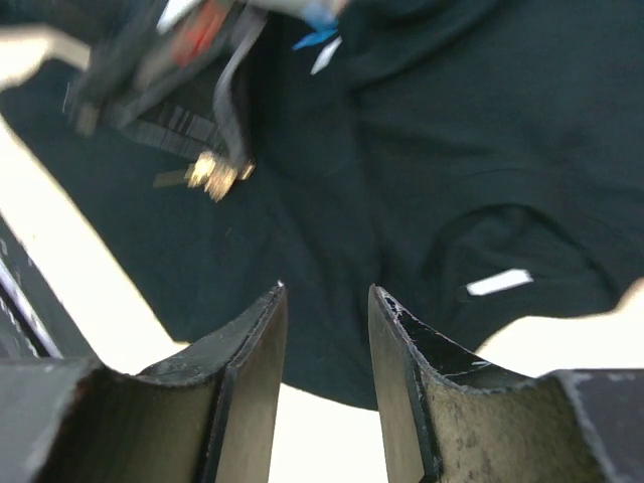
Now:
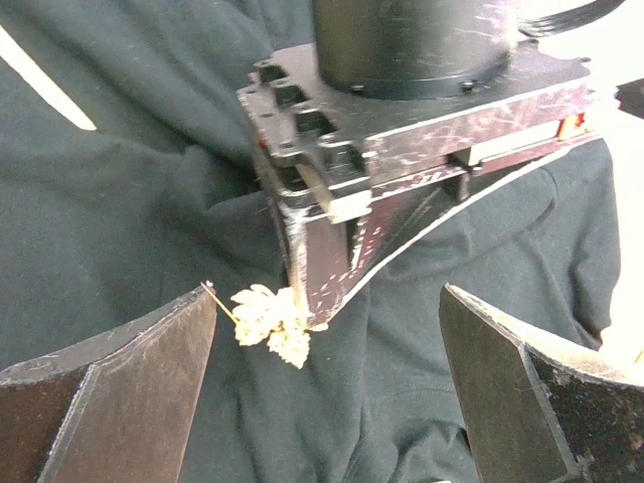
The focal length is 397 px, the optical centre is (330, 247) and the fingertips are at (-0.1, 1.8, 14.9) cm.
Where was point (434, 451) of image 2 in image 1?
[490, 238]
